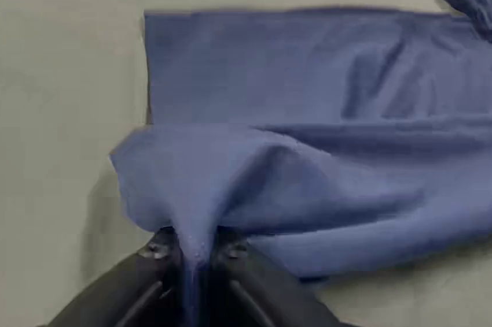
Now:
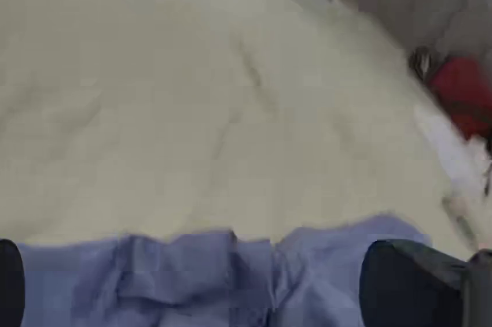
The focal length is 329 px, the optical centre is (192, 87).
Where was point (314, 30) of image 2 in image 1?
out of view
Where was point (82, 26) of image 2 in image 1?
out of view
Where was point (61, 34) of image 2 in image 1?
out of view
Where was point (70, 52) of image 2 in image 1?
out of view
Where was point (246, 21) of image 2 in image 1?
out of view
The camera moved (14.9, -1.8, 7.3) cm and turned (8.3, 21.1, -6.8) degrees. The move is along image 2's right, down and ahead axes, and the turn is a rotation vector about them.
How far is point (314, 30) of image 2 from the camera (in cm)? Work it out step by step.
Same point in image 1: out of view, so can't triangulate
Depth by eye ≈ 77.6 cm
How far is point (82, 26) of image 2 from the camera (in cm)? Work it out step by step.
Same point in image 1: out of view, so can't triangulate
Depth by eye ≈ 43.2 cm
